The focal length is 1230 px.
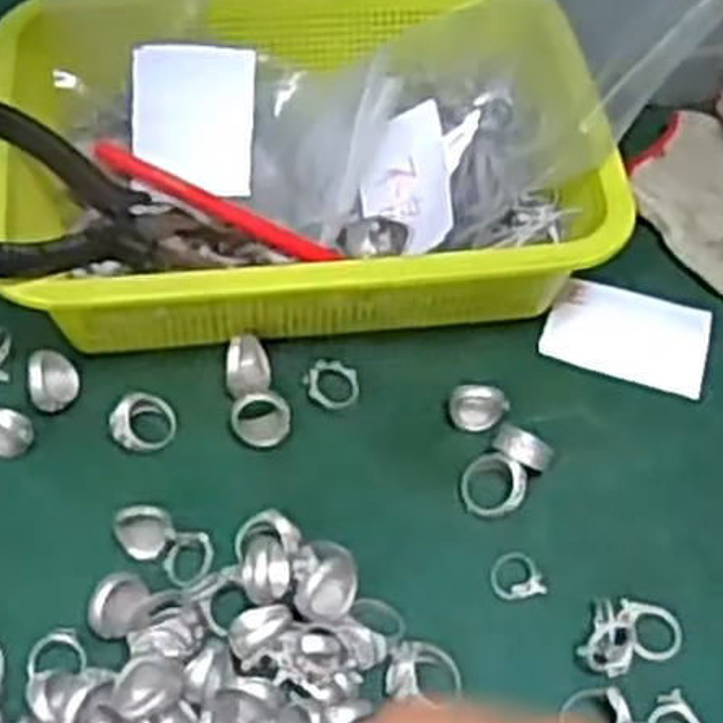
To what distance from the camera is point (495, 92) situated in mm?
590

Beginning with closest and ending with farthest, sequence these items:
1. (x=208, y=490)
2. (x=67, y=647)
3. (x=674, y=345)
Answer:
(x=67, y=647)
(x=208, y=490)
(x=674, y=345)

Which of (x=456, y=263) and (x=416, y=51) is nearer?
(x=456, y=263)

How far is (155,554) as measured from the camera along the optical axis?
1.584 feet

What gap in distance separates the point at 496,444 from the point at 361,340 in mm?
85

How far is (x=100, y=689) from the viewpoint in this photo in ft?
1.423

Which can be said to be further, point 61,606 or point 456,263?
point 456,263

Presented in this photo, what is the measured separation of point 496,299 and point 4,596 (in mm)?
236

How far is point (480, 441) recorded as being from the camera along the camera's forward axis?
0.519 m

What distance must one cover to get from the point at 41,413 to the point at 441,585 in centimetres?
18.1

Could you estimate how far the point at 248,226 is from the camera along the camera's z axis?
0.542 meters

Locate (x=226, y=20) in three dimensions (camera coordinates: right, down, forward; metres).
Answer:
(-0.065, -0.165, 0.599)

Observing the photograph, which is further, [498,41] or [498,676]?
[498,41]

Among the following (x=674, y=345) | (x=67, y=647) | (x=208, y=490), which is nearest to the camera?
(x=67, y=647)

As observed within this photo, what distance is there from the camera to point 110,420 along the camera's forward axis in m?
0.515

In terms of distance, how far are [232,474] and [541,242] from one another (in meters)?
0.164

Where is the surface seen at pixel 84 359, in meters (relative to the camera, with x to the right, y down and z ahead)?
(-0.119, -0.001, 0.535)

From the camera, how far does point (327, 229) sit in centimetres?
53.8

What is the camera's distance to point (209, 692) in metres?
0.437

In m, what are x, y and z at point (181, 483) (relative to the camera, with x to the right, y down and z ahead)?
(-0.073, 0.050, 0.507)

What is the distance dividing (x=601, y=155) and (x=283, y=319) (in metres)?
0.156

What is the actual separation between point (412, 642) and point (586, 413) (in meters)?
0.137

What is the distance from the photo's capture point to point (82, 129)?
60.8 centimetres
